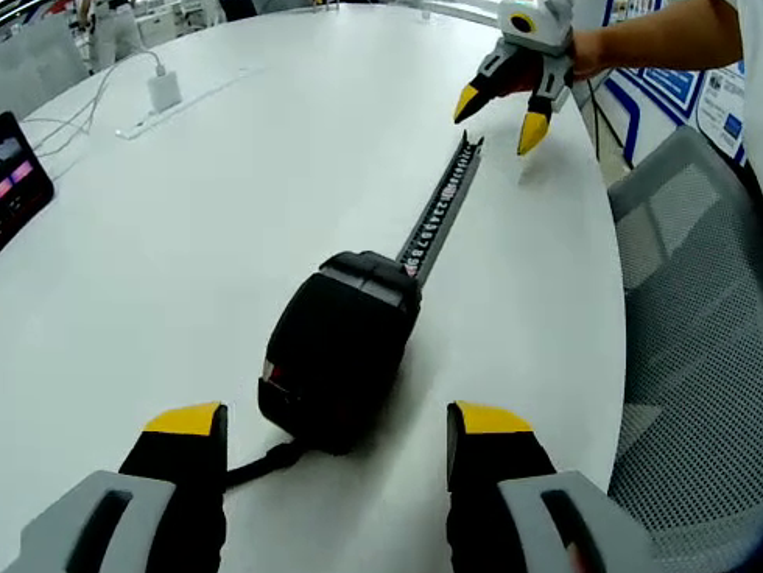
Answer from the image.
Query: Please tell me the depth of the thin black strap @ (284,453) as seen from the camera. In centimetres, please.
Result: 13.8 cm
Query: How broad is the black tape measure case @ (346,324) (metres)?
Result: 0.043 m
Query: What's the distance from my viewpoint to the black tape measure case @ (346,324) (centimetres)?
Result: 10.4 cm
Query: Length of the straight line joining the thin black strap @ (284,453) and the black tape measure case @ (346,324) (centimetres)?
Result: 8.7 cm
